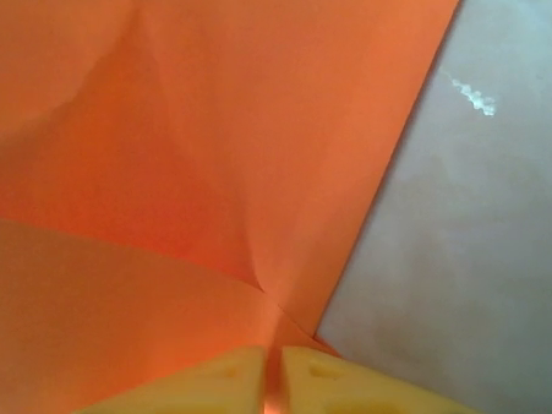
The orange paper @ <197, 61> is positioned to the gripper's left.
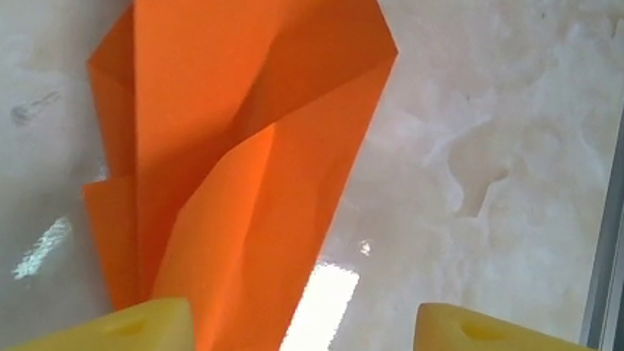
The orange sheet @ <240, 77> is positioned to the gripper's left.
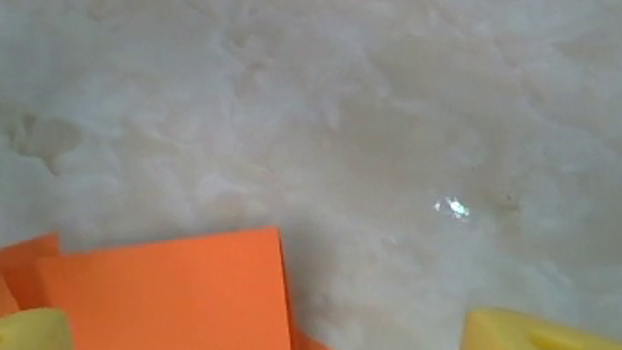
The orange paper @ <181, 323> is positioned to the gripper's left.
